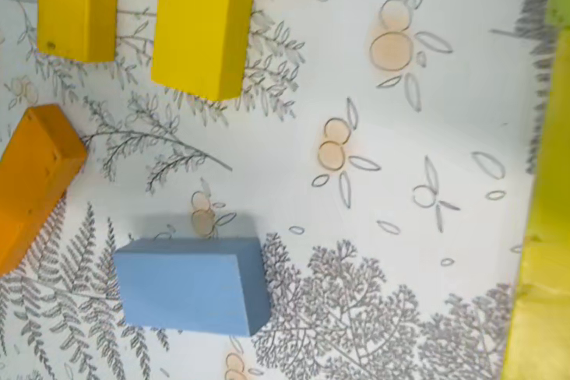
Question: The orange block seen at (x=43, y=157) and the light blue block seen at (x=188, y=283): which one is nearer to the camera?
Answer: The light blue block

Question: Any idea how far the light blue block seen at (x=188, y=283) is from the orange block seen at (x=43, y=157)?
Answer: Approx. 0.084 meters

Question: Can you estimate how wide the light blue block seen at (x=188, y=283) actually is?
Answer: Approx. 0.031 meters

